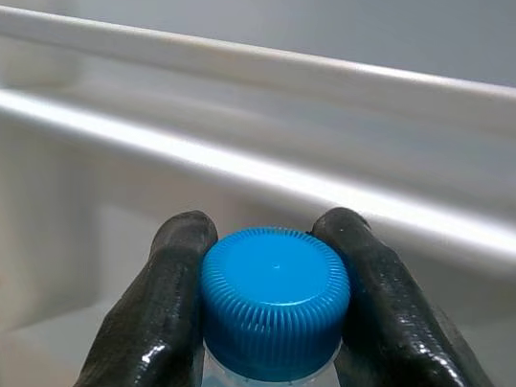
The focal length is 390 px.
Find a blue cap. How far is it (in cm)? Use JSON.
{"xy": [275, 283], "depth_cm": 7.1}
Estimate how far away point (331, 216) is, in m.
0.096
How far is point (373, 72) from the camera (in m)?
0.133
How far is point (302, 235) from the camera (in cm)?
8.5
